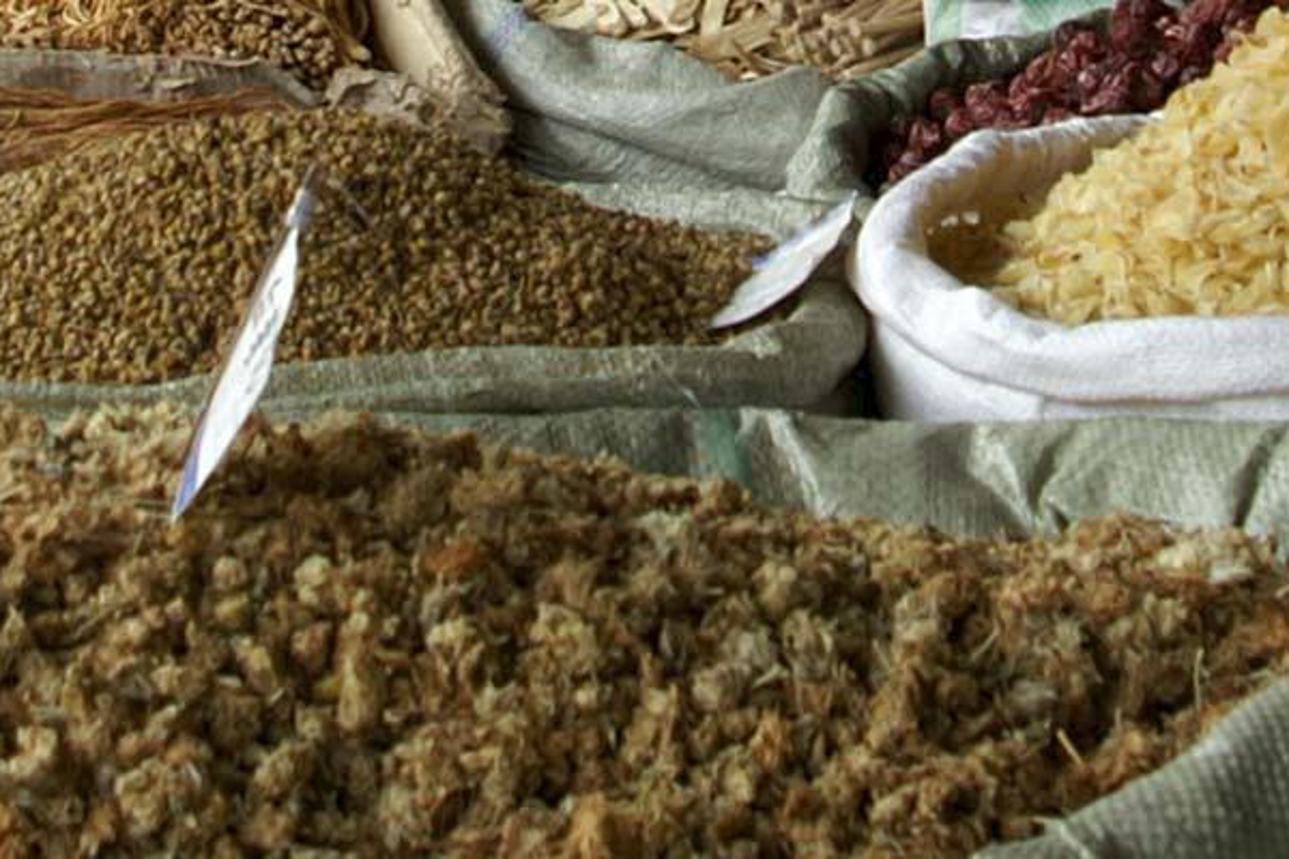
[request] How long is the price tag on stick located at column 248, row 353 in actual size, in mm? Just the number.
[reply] 136
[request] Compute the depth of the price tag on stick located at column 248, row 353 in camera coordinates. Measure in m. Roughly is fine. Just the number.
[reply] 1.67
